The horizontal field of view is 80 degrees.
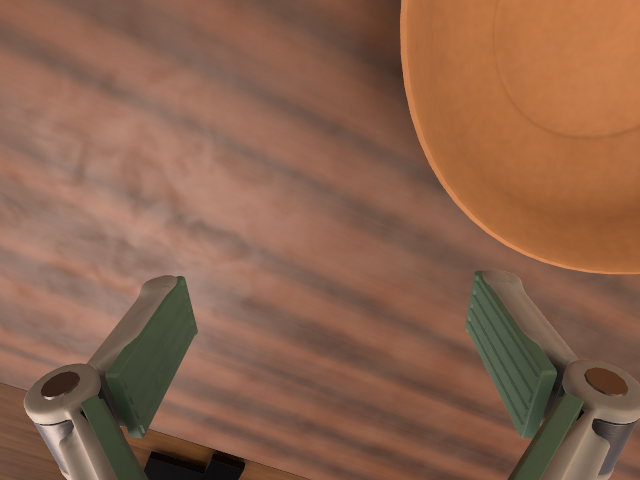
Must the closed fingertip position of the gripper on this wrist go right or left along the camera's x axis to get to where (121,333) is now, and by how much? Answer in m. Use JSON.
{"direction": "left", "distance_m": 0.057}

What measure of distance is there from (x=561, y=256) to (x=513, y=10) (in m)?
0.137

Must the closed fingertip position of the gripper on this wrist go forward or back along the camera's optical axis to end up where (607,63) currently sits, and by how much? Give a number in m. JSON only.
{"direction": "forward", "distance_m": 0.086}

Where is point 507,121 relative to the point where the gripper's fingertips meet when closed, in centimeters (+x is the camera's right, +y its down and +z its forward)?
(11.0, -9.3, 9.7)

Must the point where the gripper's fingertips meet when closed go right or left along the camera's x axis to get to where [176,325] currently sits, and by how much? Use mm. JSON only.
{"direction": "left", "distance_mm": 49}

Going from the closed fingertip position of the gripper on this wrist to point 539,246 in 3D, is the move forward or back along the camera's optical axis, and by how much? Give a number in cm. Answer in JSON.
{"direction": "forward", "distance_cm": 7.4}

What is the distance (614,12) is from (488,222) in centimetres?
13.7

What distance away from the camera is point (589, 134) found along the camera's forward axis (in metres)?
0.239

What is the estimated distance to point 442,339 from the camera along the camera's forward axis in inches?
12.73

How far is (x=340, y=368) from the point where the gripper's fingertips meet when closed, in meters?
0.227

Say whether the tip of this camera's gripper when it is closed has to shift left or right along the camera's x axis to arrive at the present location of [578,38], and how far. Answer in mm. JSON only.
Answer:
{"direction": "right", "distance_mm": 142}

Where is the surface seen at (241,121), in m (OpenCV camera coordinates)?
(-0.051, -0.077, 0.249)

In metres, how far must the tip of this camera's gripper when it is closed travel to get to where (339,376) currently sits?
0.235

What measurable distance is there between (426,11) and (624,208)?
6.68 inches

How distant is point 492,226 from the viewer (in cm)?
20.0

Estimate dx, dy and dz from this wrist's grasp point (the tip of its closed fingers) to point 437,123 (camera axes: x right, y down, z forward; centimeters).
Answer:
(5.8, -8.1, 6.3)

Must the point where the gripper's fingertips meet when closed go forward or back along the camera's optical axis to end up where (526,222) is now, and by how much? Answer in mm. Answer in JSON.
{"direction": "forward", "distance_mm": 84}

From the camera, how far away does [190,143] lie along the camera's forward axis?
10.12 inches

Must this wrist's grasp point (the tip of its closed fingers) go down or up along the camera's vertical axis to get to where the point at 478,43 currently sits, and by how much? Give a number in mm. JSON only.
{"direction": "up", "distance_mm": 131}

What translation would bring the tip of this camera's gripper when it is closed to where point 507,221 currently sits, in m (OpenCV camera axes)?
(0.100, -0.031, 0.076)
